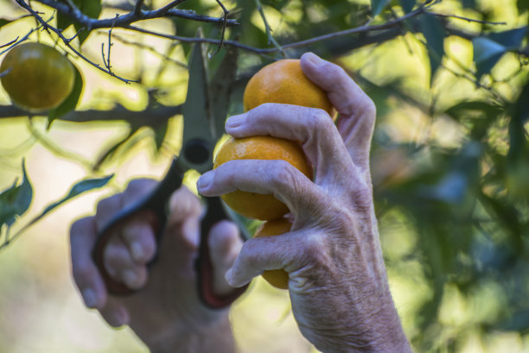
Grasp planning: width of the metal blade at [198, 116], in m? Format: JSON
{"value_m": 0.021}
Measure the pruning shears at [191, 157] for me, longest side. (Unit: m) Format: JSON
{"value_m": 0.205}
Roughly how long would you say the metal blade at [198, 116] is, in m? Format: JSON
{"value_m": 0.109}
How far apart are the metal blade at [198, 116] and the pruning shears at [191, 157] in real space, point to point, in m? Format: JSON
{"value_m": 0.036}
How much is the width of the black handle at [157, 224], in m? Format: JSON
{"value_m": 0.112}
